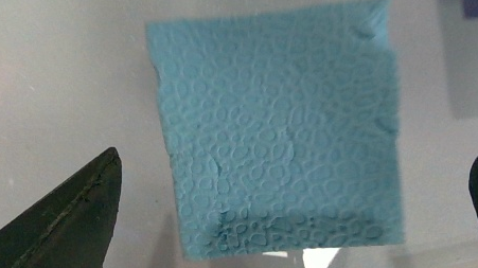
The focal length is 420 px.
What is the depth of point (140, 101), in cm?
17.6
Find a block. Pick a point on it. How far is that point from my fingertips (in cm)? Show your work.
Where the fingertips would meet: at (294, 167), depth ≈ 10.0 cm
Block: at (278, 102), depth ≈ 10.9 cm
Ahead = object depth - fingertip depth = 10.9 - 10.0 = 0.9 cm
Right of the fingertips ≈ -0.3 cm
Down from the fingertips ≈ -1.5 cm
Total distance = √(ahead² + right² + down²) = √(0.9² + (-0.3)² + (-1.5)²) = 1.8 cm
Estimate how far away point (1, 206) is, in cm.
17.8
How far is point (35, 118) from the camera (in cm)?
17.7
